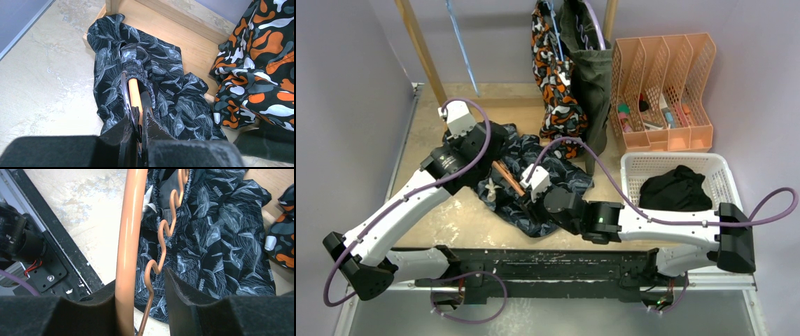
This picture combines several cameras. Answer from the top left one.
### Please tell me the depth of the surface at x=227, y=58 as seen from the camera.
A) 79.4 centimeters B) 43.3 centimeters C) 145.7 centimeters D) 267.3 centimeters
B)

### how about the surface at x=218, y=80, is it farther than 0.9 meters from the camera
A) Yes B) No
B)

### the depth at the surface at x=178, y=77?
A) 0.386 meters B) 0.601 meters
A)

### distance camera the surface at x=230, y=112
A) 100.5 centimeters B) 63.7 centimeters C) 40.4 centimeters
C)

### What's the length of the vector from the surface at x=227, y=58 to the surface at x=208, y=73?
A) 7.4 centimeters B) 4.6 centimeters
A)

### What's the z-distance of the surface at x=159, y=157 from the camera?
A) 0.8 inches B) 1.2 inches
B)

